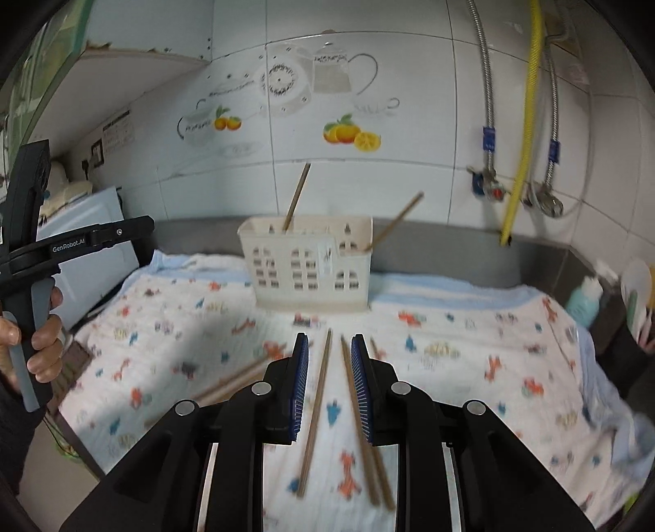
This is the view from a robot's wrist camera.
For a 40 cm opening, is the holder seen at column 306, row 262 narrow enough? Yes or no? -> yes
